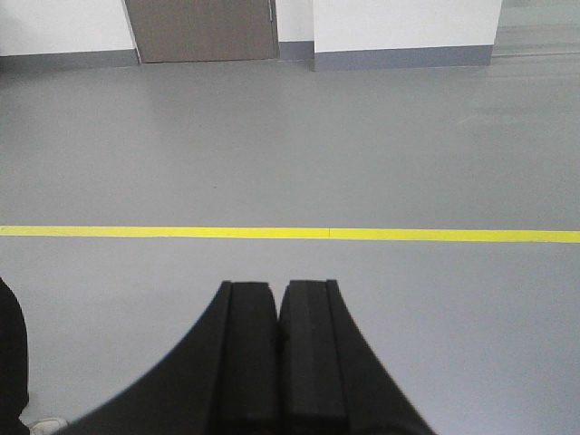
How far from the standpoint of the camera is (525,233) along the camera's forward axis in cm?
135.9

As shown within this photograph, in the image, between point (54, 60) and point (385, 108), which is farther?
point (54, 60)

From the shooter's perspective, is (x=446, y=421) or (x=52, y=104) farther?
(x=52, y=104)

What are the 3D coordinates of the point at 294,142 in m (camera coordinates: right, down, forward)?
(0.065, -0.231, 1.939)

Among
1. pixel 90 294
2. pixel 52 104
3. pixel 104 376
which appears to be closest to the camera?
pixel 104 376

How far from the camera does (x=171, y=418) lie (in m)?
0.078

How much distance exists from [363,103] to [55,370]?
168.6 cm

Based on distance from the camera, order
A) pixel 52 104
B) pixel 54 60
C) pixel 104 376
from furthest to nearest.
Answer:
pixel 54 60
pixel 52 104
pixel 104 376

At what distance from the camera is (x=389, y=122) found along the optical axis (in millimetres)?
2003

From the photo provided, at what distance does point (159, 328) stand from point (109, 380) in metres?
0.168

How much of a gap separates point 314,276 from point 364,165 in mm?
624

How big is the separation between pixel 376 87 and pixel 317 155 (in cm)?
71.5

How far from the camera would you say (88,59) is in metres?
2.978

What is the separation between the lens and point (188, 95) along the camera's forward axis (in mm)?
2478

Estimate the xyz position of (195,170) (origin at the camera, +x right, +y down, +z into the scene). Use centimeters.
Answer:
(-34.5, -10.3, 182.3)

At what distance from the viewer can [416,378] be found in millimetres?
1012

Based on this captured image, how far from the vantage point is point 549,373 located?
3.256ft

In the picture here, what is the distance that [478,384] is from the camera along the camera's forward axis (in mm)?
987

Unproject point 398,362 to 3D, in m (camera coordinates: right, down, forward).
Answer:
(0.274, 0.388, 1.045)

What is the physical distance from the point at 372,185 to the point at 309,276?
1.677ft

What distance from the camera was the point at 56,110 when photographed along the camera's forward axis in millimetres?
2470

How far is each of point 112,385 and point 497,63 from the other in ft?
7.768

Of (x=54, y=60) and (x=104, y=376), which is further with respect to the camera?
(x=54, y=60)
